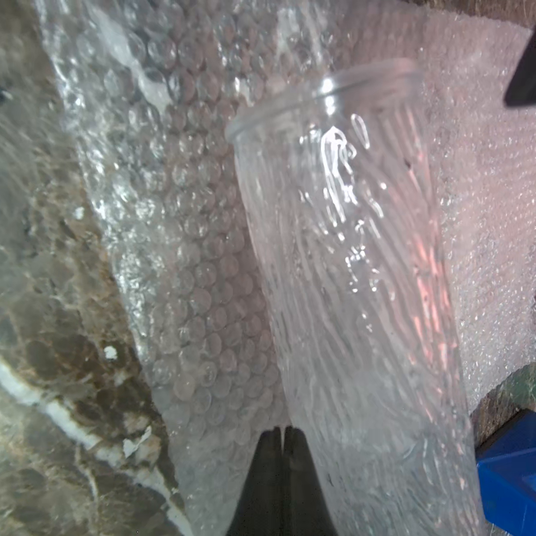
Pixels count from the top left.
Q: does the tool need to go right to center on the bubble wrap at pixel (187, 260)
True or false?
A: False
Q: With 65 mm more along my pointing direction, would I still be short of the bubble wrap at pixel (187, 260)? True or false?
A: False
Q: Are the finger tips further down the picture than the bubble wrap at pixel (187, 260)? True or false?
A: True
